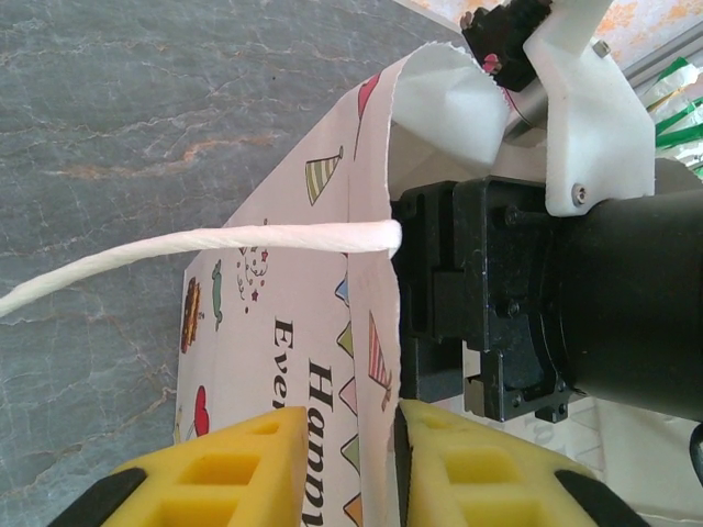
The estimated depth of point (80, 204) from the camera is 29.3 cm.
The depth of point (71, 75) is 31.3 cm.
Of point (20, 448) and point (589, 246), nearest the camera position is point (589, 246).
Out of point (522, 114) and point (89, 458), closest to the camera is point (522, 114).
